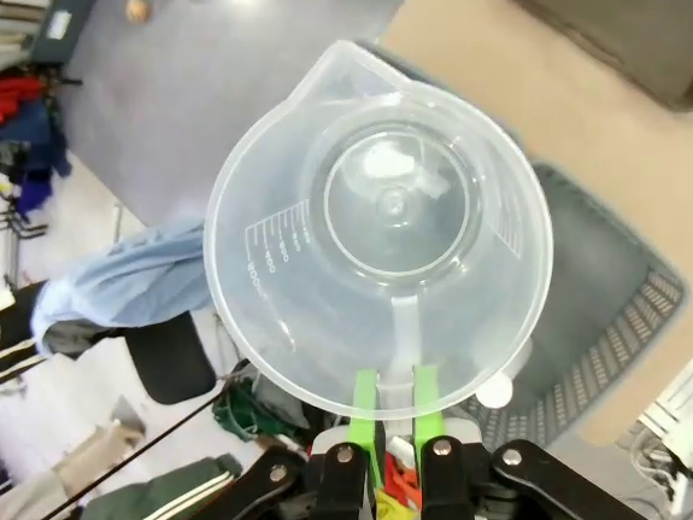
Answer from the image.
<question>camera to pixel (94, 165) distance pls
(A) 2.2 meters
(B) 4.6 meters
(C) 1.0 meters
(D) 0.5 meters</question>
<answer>A</answer>
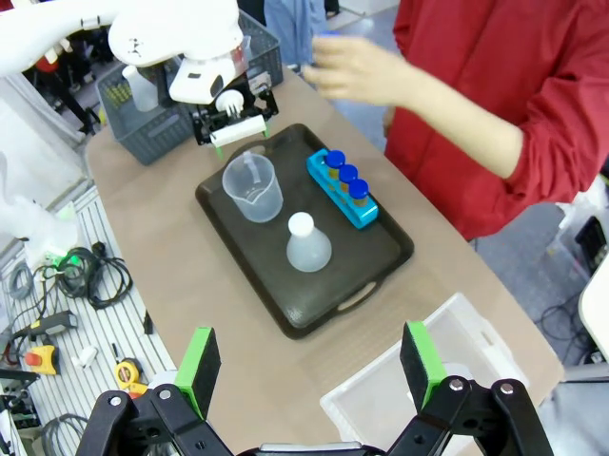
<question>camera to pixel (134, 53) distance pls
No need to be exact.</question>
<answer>0.4 meters.</answer>
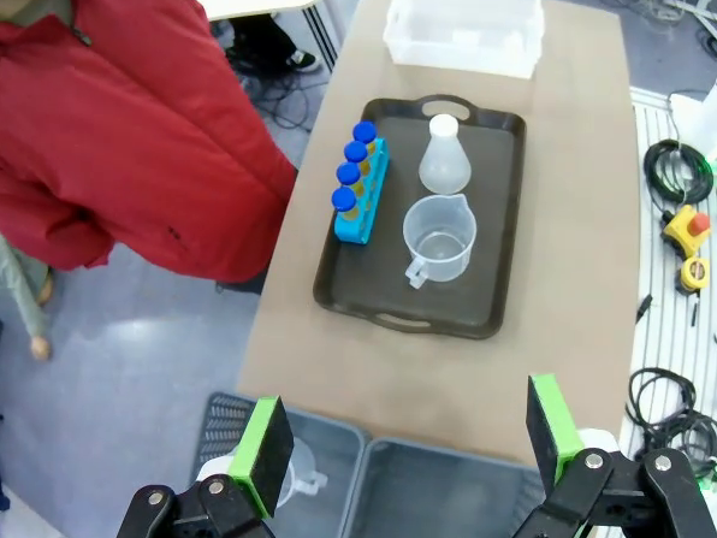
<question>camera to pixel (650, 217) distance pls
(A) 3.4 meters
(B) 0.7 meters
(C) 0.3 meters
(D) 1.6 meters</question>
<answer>B</answer>
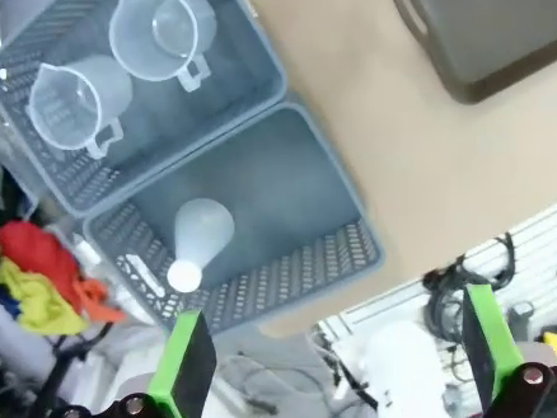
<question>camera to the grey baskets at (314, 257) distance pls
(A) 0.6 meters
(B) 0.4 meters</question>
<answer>A</answer>
